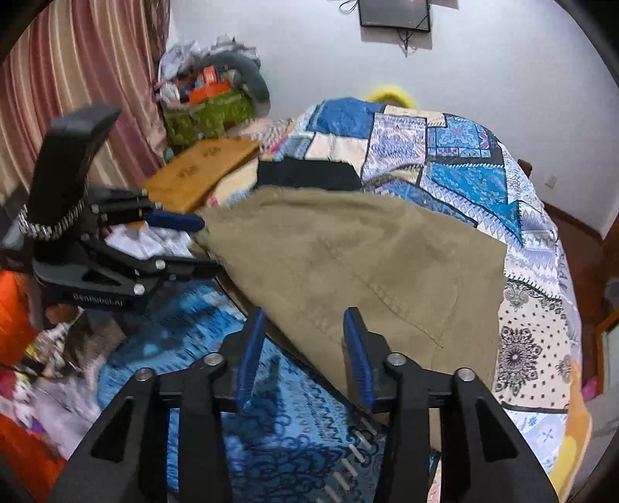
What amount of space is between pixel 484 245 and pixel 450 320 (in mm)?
180

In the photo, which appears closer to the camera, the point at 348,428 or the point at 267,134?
the point at 348,428

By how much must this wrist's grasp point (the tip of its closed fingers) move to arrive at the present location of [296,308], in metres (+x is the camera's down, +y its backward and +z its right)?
(0.001, -0.039, -0.006)

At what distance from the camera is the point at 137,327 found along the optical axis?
0.161 metres

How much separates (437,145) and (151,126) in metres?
1.830

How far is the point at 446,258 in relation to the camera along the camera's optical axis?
24.0cm

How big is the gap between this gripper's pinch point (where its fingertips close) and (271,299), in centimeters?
5.1

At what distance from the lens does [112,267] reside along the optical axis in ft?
0.389

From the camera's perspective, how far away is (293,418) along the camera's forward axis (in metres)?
0.119

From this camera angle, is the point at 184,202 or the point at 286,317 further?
the point at 184,202

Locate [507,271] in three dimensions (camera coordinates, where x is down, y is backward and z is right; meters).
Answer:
(0.025, -0.289, 0.340)

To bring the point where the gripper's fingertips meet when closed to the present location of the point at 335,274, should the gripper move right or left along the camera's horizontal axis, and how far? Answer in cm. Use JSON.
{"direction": "right", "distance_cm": 2.6}

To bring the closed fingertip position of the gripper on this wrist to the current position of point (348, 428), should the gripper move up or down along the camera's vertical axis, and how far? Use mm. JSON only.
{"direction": "down", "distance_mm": 67}

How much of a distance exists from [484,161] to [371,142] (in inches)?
12.94

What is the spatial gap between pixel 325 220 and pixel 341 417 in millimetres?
187

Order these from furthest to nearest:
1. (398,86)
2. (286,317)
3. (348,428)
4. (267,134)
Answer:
(398,86) > (267,134) > (286,317) > (348,428)

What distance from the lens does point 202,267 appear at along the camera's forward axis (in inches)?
6.68

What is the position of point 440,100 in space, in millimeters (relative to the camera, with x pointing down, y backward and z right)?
(-926, -1019, 821)

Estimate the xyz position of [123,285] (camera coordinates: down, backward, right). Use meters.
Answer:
(0.017, -0.110, -0.103)

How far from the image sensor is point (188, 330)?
0.168m

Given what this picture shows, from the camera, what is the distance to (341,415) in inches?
4.83

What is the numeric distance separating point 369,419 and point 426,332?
8.5cm

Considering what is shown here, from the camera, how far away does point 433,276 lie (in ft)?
0.699

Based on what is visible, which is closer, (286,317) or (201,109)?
(286,317)

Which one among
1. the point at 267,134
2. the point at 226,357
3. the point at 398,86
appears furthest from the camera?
the point at 398,86

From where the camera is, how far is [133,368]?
0.130 meters

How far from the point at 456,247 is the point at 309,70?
60.50 inches
